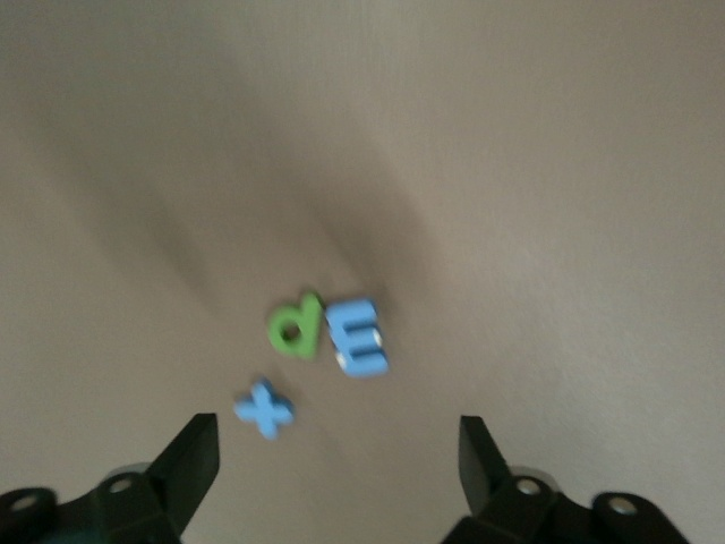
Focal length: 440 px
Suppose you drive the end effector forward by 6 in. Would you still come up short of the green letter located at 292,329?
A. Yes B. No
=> B.
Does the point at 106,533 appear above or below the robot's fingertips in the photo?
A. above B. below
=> B.
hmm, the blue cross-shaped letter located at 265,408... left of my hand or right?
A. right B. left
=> B.
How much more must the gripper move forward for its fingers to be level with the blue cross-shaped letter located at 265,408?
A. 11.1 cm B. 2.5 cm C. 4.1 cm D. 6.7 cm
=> D.
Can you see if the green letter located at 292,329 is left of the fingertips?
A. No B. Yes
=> B.
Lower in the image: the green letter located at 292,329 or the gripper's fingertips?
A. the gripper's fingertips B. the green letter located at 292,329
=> A.
